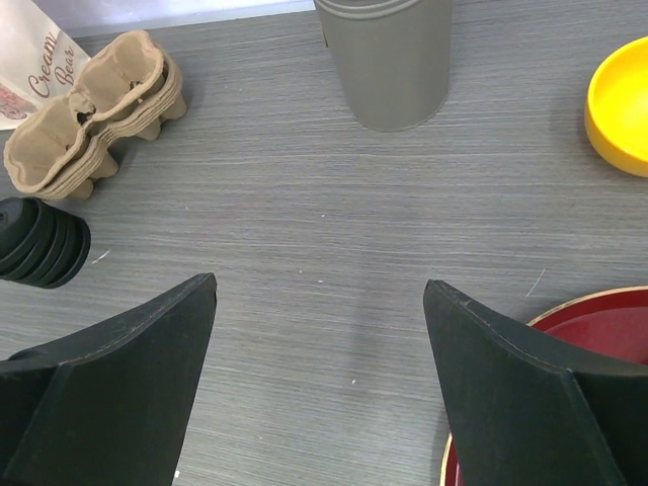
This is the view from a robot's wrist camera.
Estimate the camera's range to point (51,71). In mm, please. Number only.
496
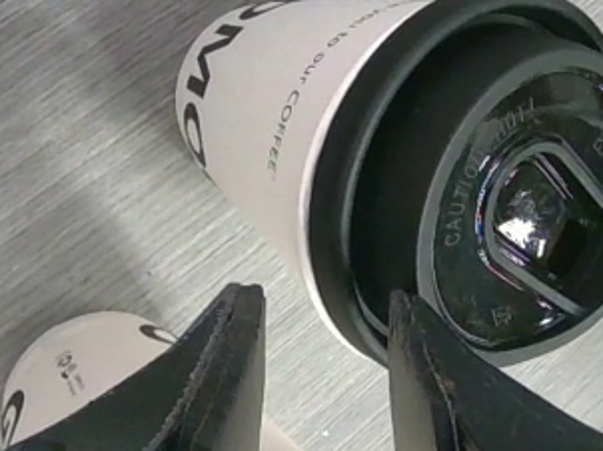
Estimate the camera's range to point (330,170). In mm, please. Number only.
148
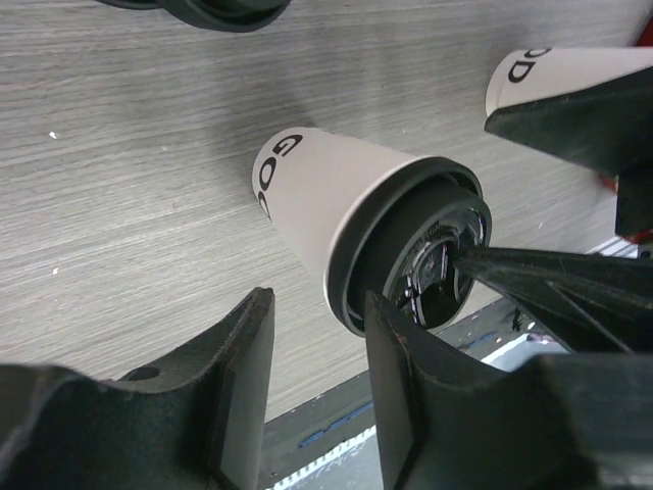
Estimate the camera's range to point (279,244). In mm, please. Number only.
285
